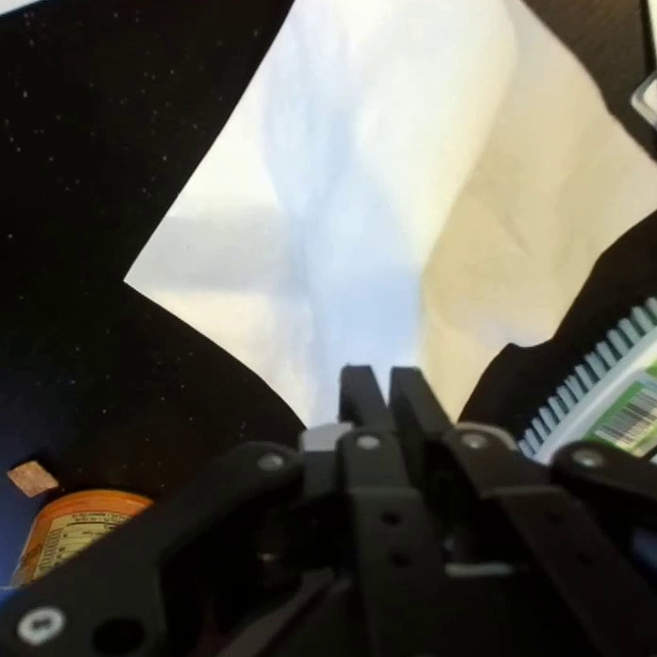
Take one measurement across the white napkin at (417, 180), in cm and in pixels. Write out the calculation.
Actual size ~ 16.6 cm
Opposite edges: (262, 379), (541, 23)
Size in the image = sqrt((541 - 262)**2 + (379 - 23)**2) = 452 px
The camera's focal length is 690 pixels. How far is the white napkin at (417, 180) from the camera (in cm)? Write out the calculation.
Depth = focal length * actual size / size in the image = 690 * 16.6 / 452 = 25.3 cm
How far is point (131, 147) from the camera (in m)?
0.245
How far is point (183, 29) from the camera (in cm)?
22.4
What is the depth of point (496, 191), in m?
0.251
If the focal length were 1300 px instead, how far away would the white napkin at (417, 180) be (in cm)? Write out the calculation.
Depth = focal length * actual size / size in the image = 1300 * 16.6 / 452 = 47.7 cm
